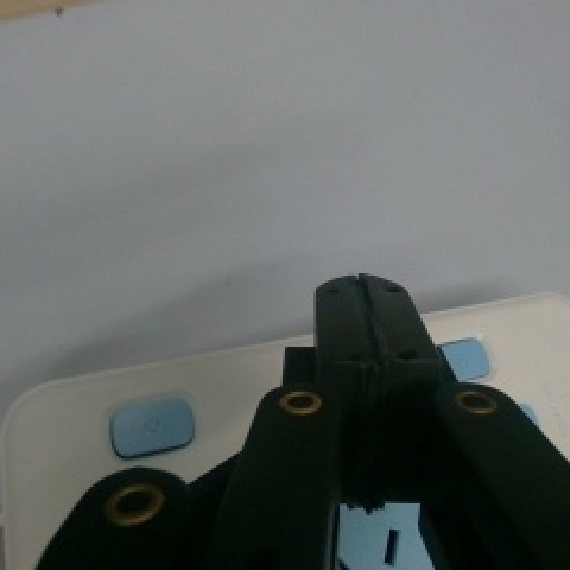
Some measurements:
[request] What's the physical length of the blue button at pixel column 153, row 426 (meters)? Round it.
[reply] around 0.02 meters
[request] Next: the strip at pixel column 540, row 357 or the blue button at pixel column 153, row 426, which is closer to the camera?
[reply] the blue button
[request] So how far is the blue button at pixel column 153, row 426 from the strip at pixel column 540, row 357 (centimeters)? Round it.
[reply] around 11 centimeters
